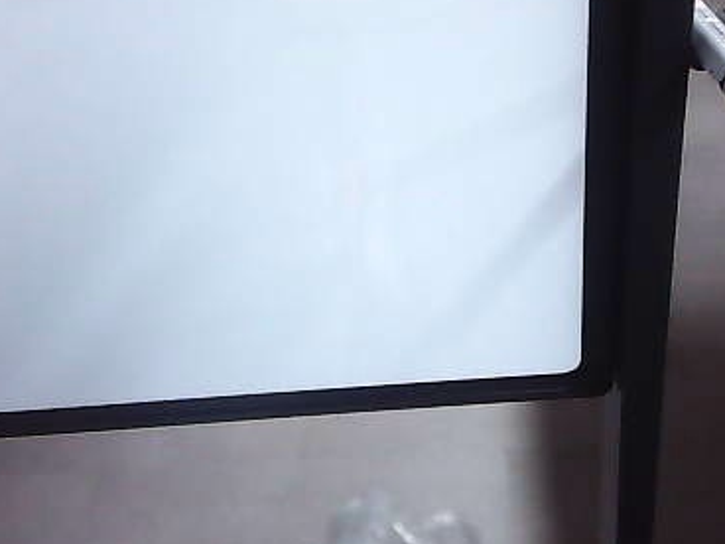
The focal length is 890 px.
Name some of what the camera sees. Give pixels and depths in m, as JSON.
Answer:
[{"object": "whiteboard", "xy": [164, 68], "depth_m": 0.367}]

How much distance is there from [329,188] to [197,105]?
0.218 ft

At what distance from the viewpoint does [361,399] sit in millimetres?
460

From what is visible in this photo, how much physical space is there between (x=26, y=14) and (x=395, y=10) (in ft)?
0.47

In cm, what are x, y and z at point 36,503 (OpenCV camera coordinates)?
(-47.6, 33.7, 137.0)

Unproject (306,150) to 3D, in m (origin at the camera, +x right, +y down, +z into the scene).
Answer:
(-0.024, -0.052, 0.385)

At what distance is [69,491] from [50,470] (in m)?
0.07

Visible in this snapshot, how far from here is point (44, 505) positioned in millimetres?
1363

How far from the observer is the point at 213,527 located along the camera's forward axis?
128.7cm

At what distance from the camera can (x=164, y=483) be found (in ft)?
4.49

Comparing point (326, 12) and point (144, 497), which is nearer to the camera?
point (326, 12)

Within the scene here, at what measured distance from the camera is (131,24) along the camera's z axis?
35.7 cm

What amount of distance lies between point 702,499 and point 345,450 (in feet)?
1.69

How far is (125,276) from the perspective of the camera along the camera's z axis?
0.42 m

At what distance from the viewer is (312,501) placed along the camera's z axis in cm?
130.4

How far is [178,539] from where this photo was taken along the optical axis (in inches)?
50.28

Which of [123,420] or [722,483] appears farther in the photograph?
[722,483]

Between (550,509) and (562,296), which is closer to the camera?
(562,296)
